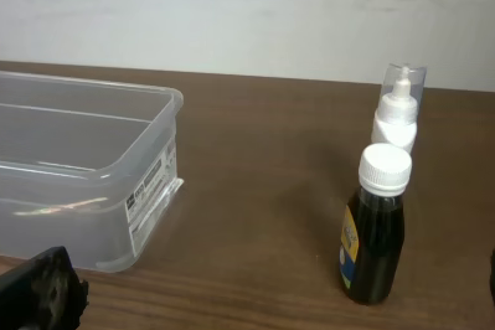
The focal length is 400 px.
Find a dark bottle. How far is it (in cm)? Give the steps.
Location: (372, 232)
Opposite edges: (344, 220), (403, 227)
Apparent span = sqrt((403 - 344)^2 + (227 - 220)^2) = 59 px
True span ≈ 3.7 cm
Depth = focal length * true span / apparent span = 400 * 3.7 / 59 = 25.1 cm
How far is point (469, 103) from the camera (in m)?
0.569
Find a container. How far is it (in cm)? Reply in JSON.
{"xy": [39, 195], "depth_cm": 26.1}
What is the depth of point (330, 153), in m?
0.450
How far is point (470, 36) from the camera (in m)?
0.573
